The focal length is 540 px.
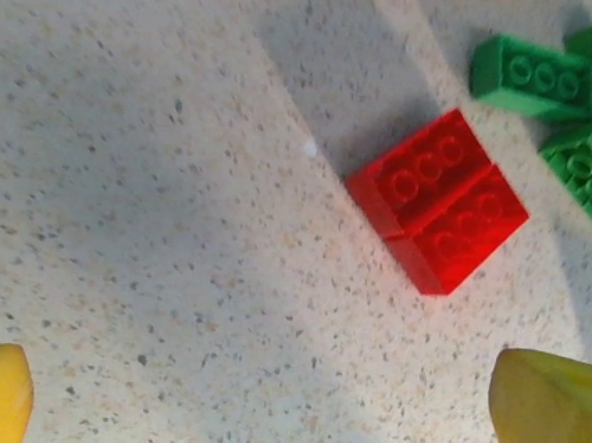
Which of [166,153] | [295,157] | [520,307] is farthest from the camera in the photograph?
[520,307]

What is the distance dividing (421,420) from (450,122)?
0.450 feet

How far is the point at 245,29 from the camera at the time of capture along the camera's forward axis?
9.65 inches

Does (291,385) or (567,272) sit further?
(567,272)

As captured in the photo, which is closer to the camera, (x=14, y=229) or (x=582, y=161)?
(x=14, y=229)

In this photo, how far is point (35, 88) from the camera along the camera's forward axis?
0.672ft

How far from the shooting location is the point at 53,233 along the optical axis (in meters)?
0.202

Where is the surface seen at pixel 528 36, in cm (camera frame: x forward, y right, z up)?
(31.6, 13.5, 10.7)

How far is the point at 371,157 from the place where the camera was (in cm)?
26.3

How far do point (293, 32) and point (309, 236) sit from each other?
0.098 metres

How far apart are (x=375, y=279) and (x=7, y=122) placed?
172 millimetres

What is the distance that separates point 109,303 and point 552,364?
0.165 metres

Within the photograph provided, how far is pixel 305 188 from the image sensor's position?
247 mm

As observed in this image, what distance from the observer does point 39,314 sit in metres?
0.197

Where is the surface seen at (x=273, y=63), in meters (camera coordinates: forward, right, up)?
(0.249, -0.011, 0.074)

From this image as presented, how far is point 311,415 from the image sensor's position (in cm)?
23.6

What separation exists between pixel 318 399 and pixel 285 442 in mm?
22

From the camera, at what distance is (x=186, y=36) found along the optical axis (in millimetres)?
233

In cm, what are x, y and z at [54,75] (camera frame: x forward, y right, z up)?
(20.8, -9.8, 5.9)

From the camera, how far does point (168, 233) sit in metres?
0.220

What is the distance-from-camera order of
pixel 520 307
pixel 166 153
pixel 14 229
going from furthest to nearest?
pixel 520 307
pixel 166 153
pixel 14 229

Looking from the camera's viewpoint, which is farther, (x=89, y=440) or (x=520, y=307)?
(x=520, y=307)

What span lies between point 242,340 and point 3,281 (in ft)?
0.315
